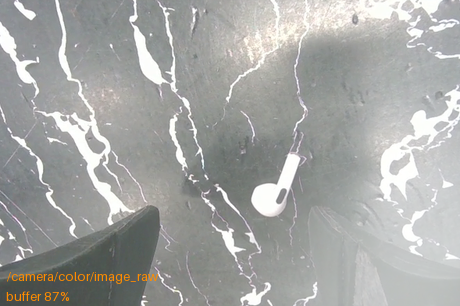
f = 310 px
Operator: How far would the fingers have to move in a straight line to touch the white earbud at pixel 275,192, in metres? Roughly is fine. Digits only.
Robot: 0.02
